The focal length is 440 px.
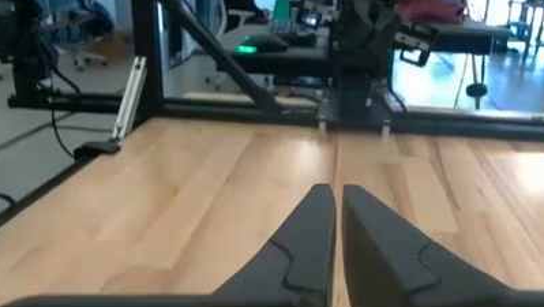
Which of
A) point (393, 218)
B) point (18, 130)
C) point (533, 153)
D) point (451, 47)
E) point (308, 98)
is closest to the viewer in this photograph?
point (393, 218)

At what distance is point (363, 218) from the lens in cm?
8.6

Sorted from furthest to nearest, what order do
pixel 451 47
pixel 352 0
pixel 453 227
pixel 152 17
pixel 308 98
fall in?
pixel 451 47 → pixel 308 98 → pixel 152 17 → pixel 352 0 → pixel 453 227

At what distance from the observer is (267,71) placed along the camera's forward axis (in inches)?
42.47

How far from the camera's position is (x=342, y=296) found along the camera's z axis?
14.47 inches

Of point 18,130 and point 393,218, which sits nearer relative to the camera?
point 393,218

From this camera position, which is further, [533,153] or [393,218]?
[533,153]

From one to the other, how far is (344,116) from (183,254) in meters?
0.41

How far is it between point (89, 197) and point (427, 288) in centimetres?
52.4

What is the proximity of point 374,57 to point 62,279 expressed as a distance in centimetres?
53.9

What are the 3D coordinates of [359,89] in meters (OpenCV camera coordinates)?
(0.148, -0.109, 0.736)

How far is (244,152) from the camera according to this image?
2.165ft

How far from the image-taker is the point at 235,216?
48.9 centimetres

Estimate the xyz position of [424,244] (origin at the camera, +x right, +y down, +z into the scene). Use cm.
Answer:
(2.6, 1.5, 7.3)

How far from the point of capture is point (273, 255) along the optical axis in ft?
0.23

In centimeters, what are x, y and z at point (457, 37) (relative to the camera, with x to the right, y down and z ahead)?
(44.5, -27.7, 101.9)

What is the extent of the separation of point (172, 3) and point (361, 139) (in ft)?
1.26

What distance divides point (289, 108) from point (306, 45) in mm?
427

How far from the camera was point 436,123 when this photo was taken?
2.455 feet

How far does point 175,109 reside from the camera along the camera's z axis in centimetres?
80.1

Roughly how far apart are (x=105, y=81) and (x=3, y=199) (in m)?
3.83

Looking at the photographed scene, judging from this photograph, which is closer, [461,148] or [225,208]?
[225,208]

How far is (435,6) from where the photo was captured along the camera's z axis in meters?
1.06
